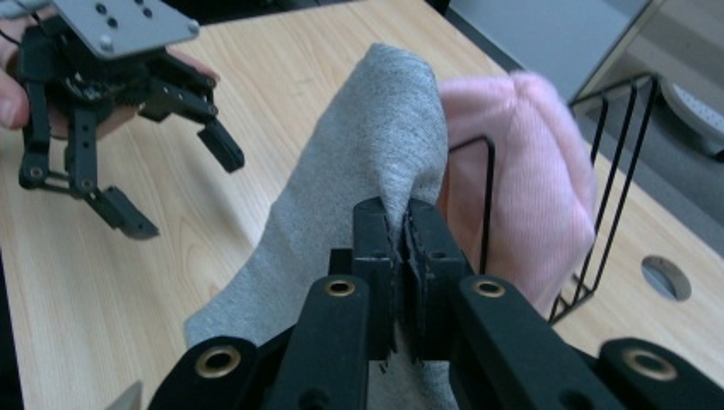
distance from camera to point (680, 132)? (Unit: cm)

about 152.2 cm

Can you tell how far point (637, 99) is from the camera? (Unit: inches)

about 63.5 in

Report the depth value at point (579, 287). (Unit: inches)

about 13.5 in

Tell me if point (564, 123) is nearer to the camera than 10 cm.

no

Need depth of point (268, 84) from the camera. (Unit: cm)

about 44.5 cm

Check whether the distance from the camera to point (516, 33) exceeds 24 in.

yes

